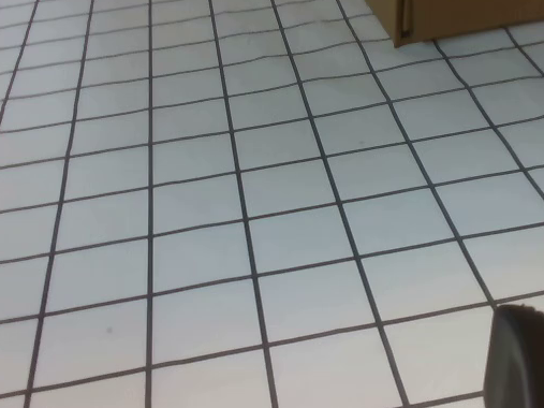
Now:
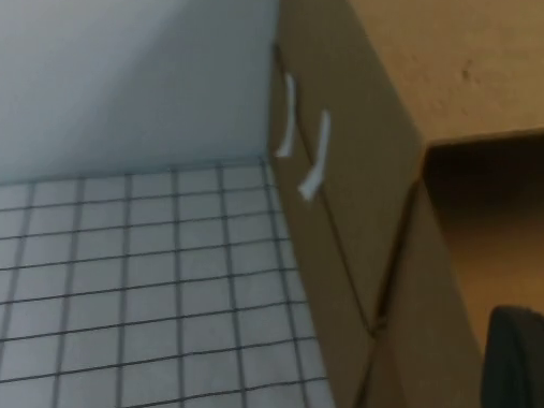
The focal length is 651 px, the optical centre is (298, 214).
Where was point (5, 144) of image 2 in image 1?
out of view
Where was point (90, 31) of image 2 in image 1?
out of view
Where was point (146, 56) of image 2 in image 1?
out of view
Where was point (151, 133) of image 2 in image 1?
out of view
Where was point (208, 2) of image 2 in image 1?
out of view
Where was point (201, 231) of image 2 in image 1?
out of view
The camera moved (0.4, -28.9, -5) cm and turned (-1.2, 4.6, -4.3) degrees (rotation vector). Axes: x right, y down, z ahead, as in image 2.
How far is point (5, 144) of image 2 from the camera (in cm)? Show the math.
Match in image 1: out of view, so can't triangulate
Depth by eye ≈ 64.3 cm
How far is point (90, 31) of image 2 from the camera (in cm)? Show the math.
Match in image 1: out of view, so can't triangulate
Depth by eye ≈ 58.1 cm
